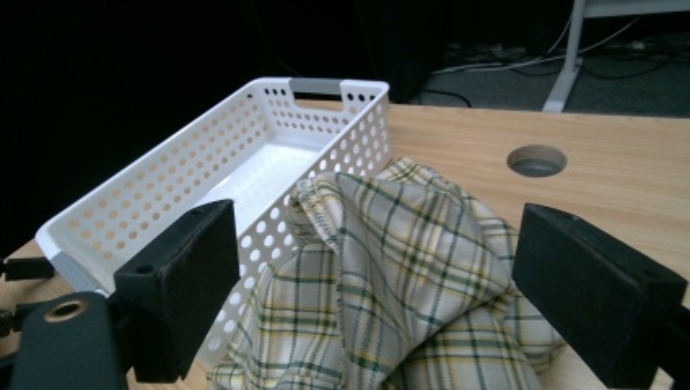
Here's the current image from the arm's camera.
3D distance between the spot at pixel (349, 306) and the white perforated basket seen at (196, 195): 355 millimetres.
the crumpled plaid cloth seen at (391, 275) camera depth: 155 millimetres.
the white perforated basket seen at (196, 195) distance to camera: 423 millimetres.
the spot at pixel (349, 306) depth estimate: 119 millimetres.
